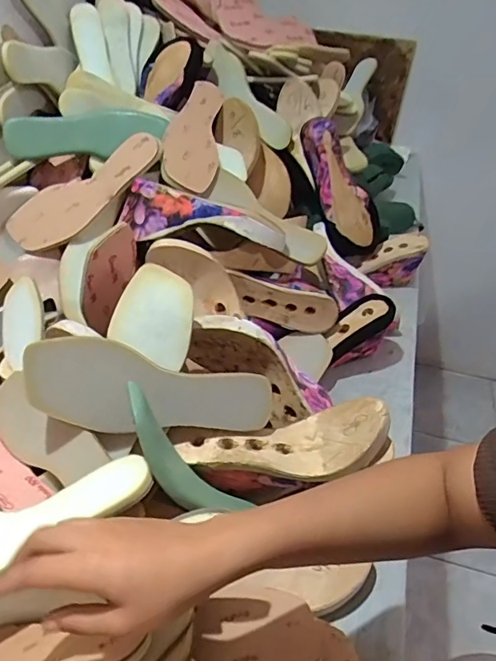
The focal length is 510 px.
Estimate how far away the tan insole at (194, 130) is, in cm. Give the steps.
Edges: (202, 80), (195, 194)
Physical span ≈ 17.6 cm
Apparent span = √((202 − 195)² + (194 − 80)²) = 114 px
Distance from the camera = focal length × physical span / apparent span = 510 × 17.6 / 114 = 78.7 cm
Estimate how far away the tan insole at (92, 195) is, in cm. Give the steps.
Edges: (18, 244), (154, 136)
Physical span ≈ 24.3 cm
Apparent span = √((154 − 18)² + (244 − 136)²) = 174 px
Distance from the camera = focal length × physical span / apparent span = 510 × 24.3 / 174 = 71.2 cm
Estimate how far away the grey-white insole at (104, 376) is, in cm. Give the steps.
Edges: (23, 365), (267, 423)
Physical span ≈ 25.0 cm
Apparent span = √((267 − 23)² + (423 − 365)²) = 251 px
Distance from the camera = focal length × physical span / apparent span = 510 × 25.0 / 251 = 50.8 cm
